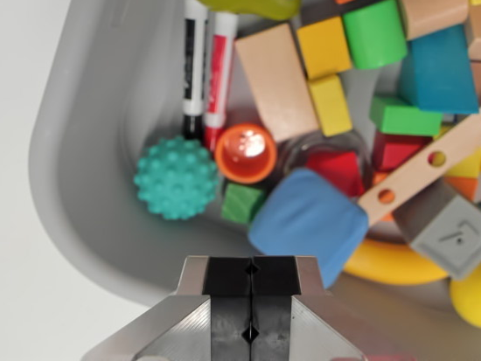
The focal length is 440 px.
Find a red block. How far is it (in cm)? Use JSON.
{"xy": [338, 168], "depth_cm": 36.4}
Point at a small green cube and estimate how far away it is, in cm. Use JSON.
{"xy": [393, 116], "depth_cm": 34.6}
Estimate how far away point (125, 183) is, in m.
0.368
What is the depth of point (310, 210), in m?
0.338
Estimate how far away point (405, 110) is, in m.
0.345
